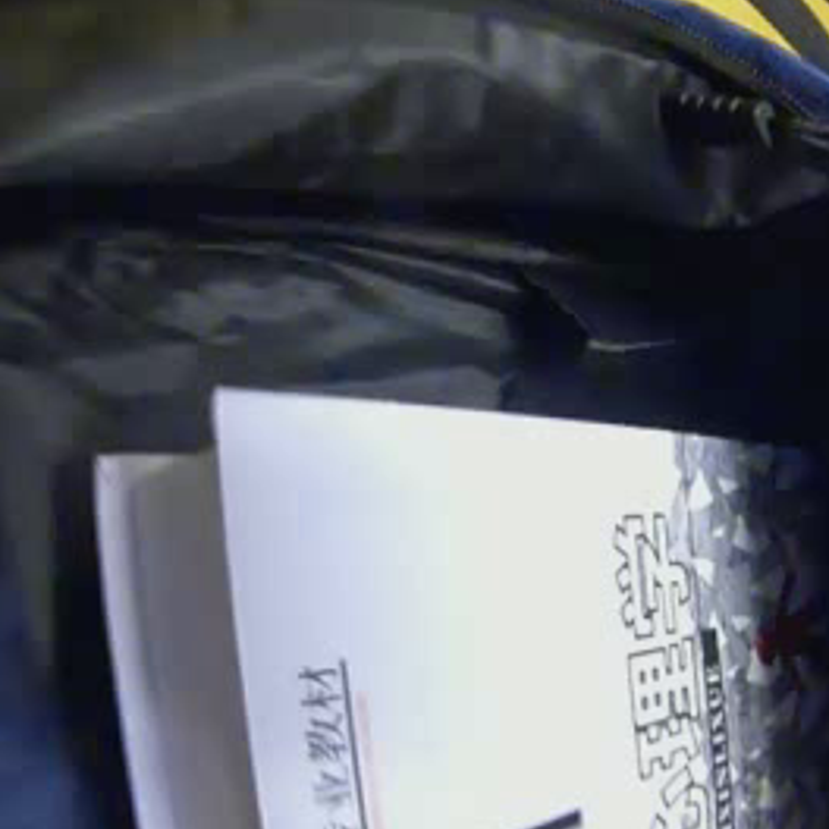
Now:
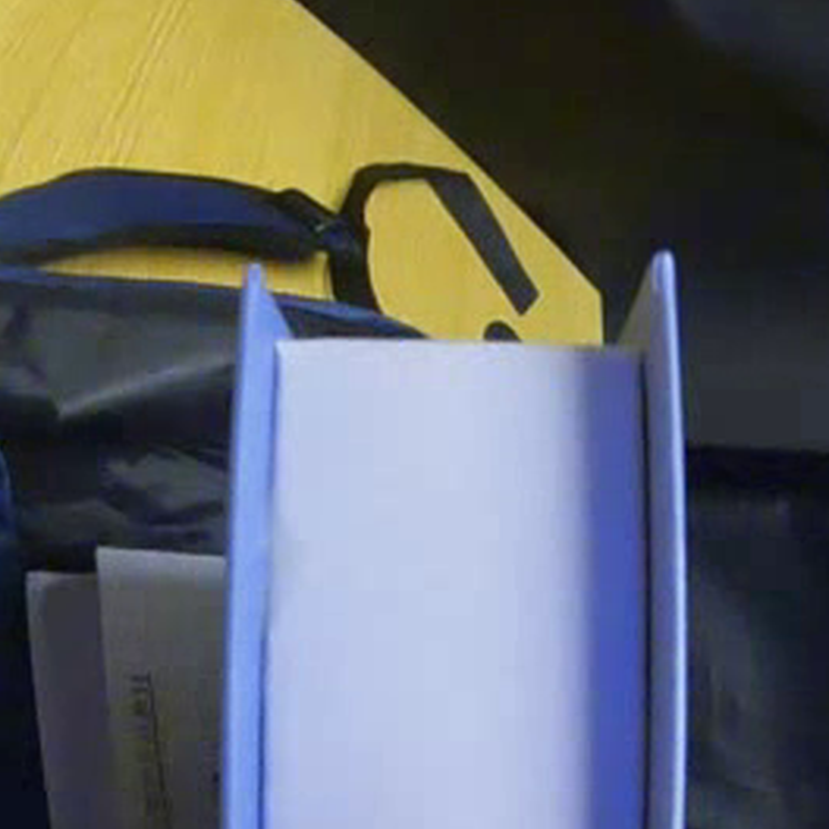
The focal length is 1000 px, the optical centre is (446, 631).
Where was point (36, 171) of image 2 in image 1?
out of view
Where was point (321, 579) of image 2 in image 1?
moved
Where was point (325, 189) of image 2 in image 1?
out of view
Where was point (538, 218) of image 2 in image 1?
out of view
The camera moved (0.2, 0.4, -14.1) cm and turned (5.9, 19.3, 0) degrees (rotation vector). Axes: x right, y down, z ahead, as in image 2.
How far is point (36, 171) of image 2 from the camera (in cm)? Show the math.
Same point in image 1: out of view, so can't triangulate
Estimated depth ≈ 29.5 cm
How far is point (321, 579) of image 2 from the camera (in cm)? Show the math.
Same point in image 1: it moved, so can't triangulate
Estimated depth ≈ 9.6 cm
